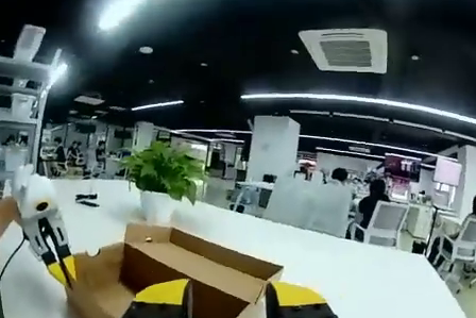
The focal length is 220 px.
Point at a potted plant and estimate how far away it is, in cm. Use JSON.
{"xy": [162, 179], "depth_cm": 82.8}
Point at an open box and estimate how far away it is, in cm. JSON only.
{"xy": [209, 296], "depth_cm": 30.9}
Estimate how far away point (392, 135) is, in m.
4.526
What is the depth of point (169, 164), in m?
0.847
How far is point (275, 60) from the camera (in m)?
2.800
